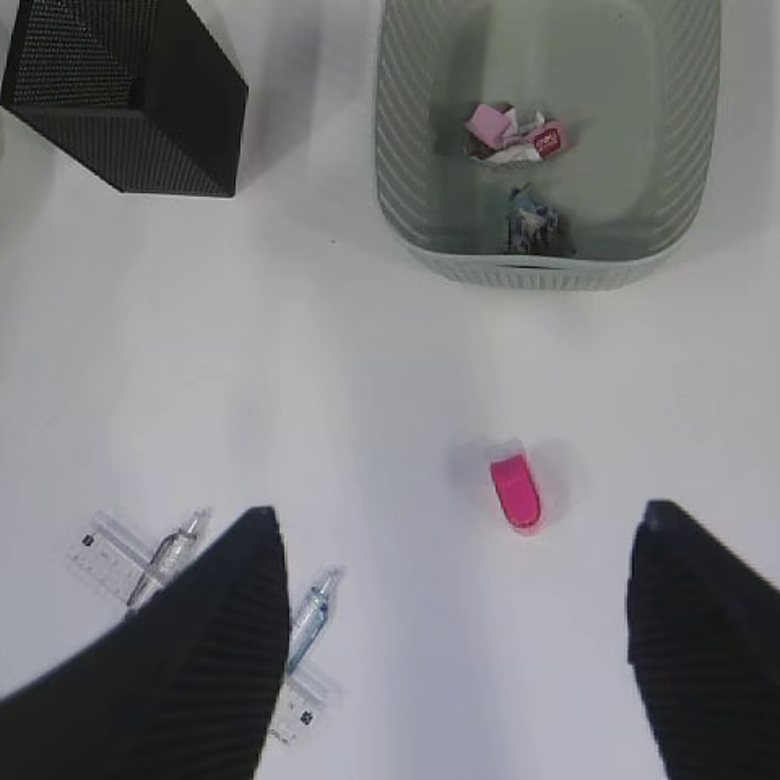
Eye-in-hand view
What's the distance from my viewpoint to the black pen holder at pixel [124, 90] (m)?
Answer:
0.472m
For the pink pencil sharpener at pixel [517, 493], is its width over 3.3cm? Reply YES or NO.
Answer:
NO
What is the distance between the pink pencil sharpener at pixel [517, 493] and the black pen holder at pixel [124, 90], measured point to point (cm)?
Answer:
32.8cm
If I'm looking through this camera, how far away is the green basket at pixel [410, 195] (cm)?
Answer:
42.7cm
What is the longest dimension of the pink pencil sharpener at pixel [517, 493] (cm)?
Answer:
3.9cm
